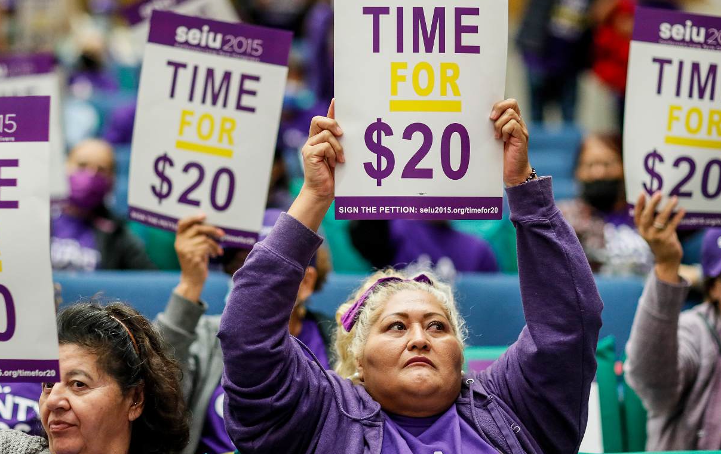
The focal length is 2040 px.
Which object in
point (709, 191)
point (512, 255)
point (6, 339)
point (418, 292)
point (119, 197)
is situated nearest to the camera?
point (6, 339)

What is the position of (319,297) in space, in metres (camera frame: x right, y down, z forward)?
(-0.15, 0.26, 7.47)

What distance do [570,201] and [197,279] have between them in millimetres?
4257

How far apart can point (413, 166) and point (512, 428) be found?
0.60m

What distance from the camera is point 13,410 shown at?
5.16 metres

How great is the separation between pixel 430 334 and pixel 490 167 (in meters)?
0.41

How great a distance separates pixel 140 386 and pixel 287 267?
567 millimetres

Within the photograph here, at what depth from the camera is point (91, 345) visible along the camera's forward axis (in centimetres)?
433

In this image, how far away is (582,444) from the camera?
6.16 m

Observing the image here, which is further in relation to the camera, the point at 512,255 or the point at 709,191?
the point at 512,255

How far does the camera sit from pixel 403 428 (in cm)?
437

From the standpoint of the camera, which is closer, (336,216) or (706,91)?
(336,216)

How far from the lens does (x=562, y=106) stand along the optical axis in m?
15.2

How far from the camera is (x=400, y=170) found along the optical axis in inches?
171

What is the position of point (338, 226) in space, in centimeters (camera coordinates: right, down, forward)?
(-10, 0, 951)

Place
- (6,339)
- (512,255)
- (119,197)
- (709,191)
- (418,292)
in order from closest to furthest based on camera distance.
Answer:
(6,339) < (418,292) < (709,191) < (512,255) < (119,197)

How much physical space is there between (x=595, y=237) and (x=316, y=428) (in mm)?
4619

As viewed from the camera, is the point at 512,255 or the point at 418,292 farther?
the point at 512,255

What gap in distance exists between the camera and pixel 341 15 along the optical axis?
437cm

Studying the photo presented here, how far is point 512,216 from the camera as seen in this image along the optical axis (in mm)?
4281

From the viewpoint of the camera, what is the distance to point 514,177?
4308 millimetres

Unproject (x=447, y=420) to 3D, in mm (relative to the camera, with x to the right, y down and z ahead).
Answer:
(185, 413, 4353)

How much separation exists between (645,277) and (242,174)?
2664mm
